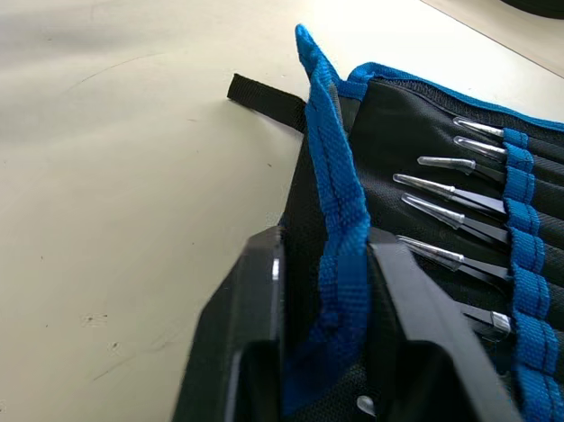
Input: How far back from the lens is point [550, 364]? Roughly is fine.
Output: 0.10 m
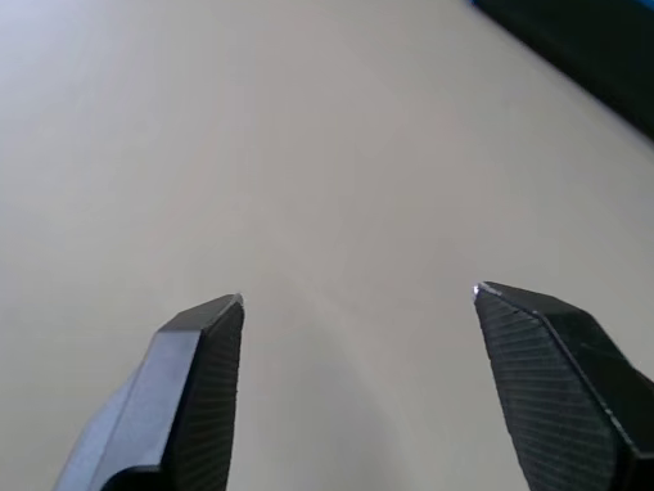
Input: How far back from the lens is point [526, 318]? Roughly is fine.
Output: 0.08 m
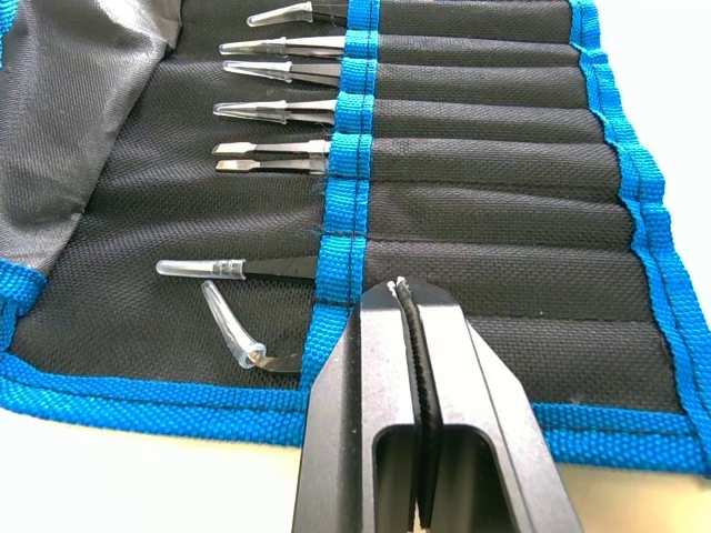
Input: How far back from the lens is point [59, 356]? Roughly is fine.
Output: 0.10 m
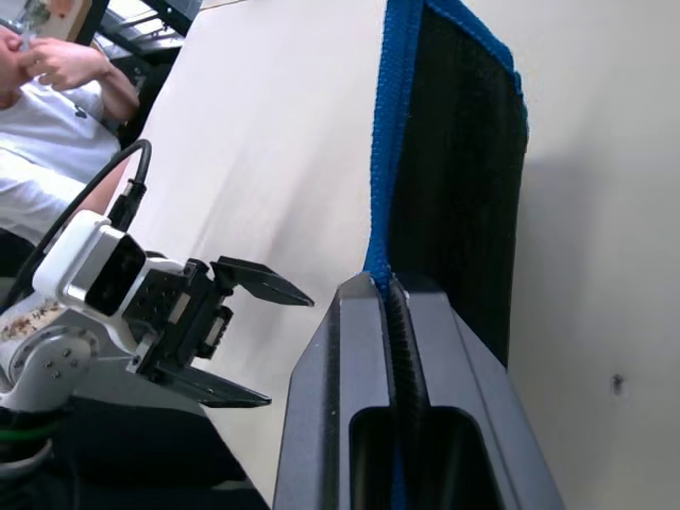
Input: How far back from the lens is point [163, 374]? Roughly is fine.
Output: 0.24 m
